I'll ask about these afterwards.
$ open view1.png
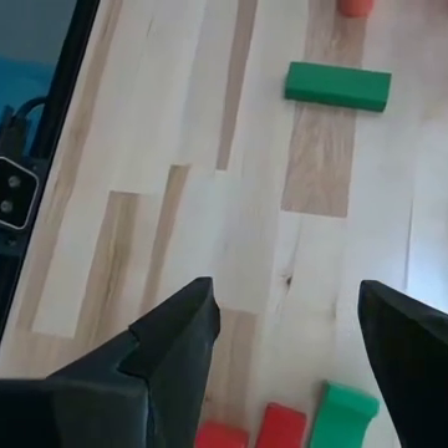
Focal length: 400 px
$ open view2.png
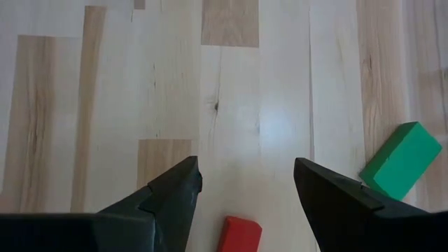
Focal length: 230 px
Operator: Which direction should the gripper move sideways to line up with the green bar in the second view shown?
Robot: Right
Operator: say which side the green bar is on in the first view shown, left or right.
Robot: Right
